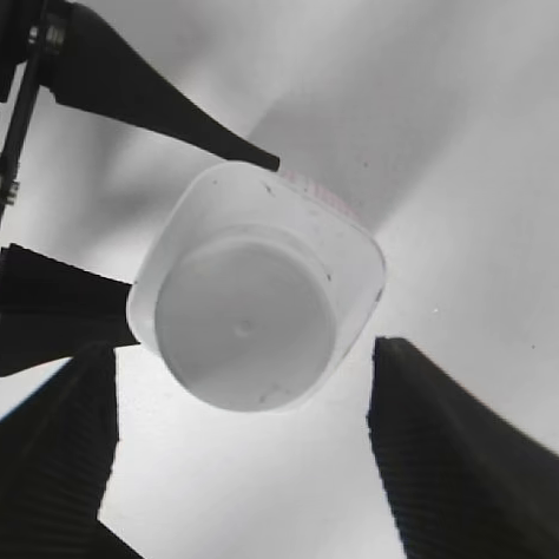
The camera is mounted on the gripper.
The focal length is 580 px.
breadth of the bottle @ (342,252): 2.2 inches
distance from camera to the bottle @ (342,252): 5.6 inches
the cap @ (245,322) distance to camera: 4.7 inches
